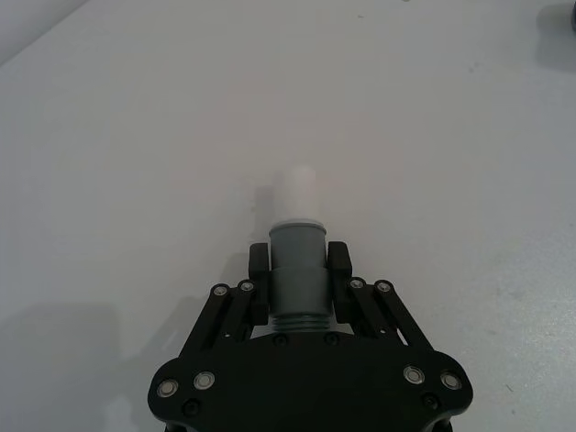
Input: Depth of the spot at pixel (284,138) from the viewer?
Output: 201 millimeters.
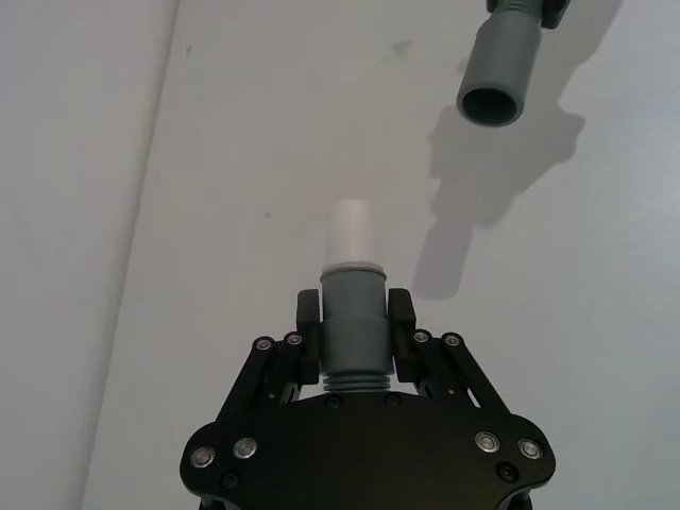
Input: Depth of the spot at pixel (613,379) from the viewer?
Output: 214 millimeters.
